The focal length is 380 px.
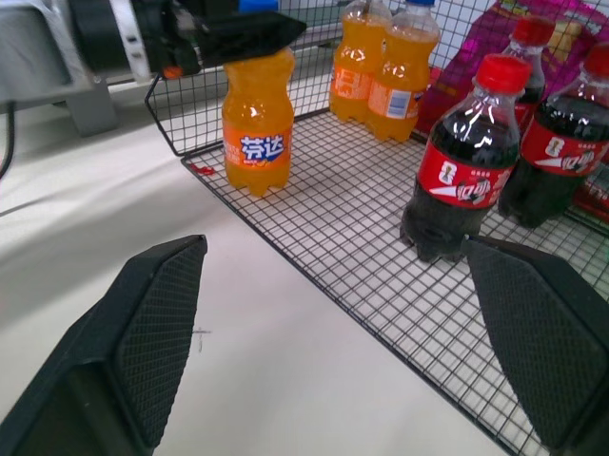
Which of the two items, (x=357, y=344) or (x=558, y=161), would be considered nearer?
(x=357, y=344)

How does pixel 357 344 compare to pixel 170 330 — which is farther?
pixel 357 344

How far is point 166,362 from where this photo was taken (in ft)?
0.242

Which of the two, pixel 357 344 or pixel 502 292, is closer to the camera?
pixel 502 292

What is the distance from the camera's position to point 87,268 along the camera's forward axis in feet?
0.925

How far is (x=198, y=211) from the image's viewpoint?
33.8cm

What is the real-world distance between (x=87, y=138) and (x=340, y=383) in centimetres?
36.9

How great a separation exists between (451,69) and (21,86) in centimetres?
45.1

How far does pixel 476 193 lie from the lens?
26.3 cm

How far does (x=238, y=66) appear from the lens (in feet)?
0.909

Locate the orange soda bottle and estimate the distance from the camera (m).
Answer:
(256,123), 0.307 m

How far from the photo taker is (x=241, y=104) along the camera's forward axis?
0.303 meters

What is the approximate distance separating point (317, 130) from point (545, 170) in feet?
0.830

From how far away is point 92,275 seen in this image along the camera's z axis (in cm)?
27.7

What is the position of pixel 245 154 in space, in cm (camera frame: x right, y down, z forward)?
(-4.8, -6.3, 32.7)

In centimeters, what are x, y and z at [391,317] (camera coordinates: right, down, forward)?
(6.7, 6.7, 27.4)

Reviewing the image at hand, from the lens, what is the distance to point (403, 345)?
0.847 ft

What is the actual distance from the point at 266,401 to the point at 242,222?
158mm
